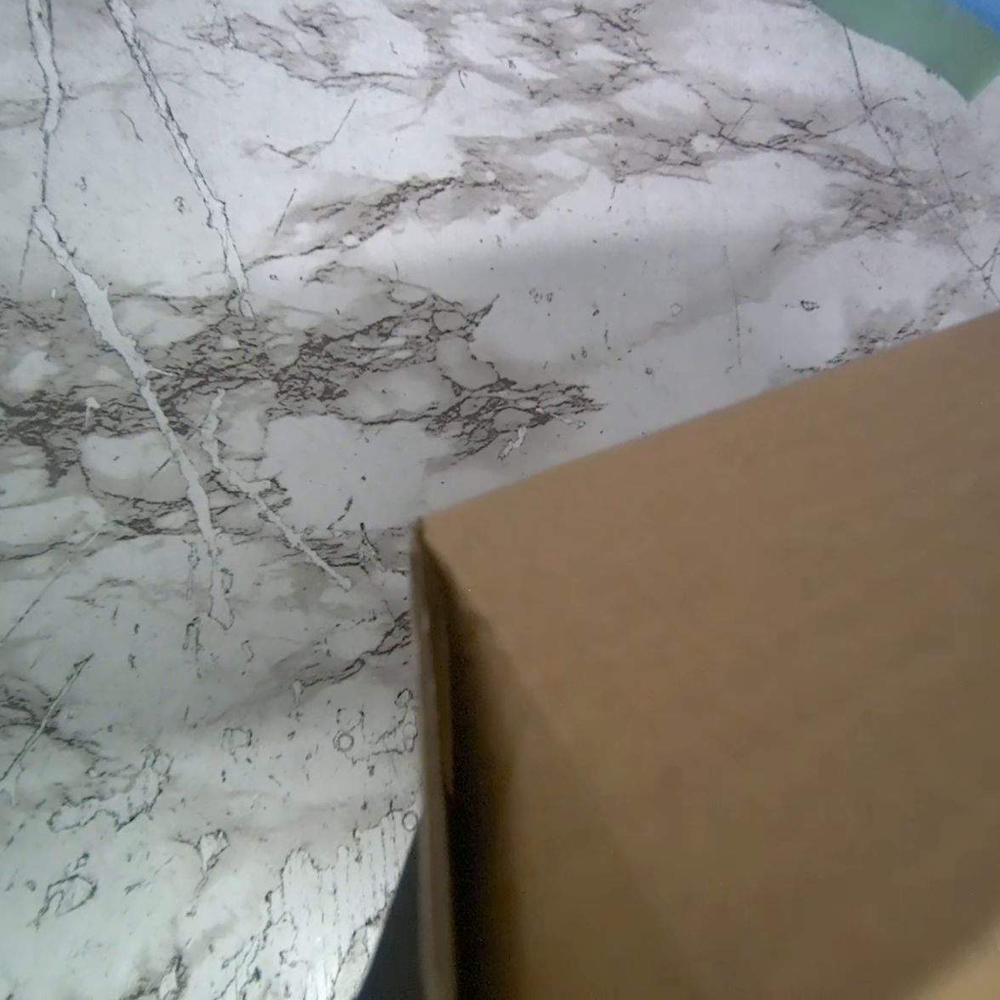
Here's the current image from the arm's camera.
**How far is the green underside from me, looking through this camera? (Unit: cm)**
28.6

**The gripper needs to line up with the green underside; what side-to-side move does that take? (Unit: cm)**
right by 23.5

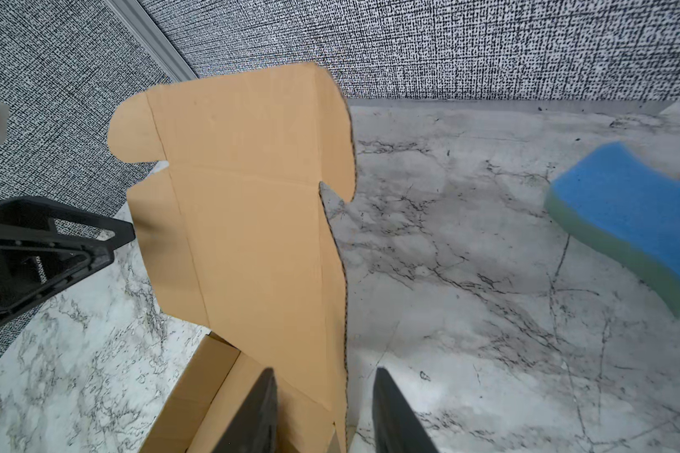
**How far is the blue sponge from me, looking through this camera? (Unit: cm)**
18.7

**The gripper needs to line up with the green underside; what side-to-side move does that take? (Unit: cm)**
right by 22.2

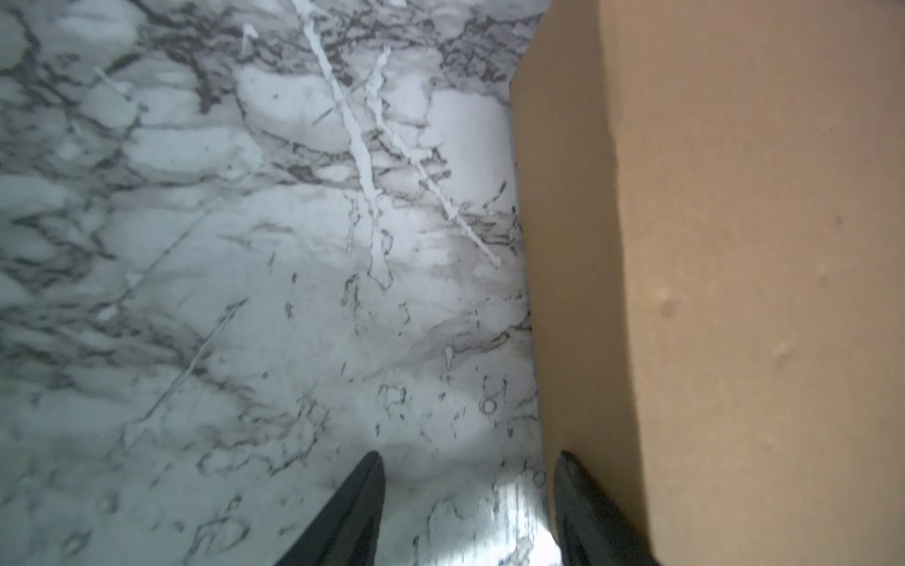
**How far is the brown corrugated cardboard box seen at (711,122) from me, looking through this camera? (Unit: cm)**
7.0

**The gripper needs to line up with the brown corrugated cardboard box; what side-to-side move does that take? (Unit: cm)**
right by 5.5

